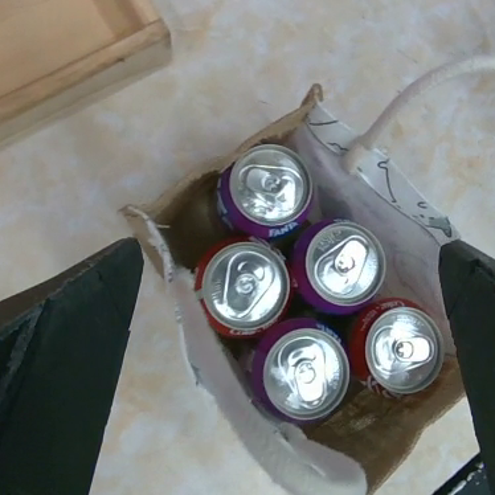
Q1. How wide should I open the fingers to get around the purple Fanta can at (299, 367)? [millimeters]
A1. 62 mm.

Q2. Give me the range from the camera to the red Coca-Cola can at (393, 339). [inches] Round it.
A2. 13 in.

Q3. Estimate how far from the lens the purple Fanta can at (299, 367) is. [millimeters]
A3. 317 mm.

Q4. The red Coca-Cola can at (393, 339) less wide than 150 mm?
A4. Yep.

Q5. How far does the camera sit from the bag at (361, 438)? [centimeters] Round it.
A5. 35 cm.

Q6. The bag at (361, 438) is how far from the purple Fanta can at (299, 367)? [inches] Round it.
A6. 3 in.

